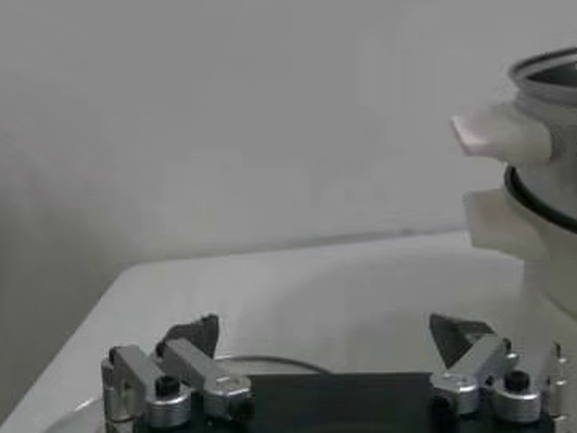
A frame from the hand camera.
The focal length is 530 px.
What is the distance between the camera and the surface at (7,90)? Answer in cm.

62.4 centimetres.

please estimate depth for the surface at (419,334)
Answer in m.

0.458 metres.

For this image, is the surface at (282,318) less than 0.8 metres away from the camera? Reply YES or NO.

YES.

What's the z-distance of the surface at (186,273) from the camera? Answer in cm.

63.5 centimetres.

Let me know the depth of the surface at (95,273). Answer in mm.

708 millimetres.

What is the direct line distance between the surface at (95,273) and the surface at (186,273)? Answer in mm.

154 millimetres.

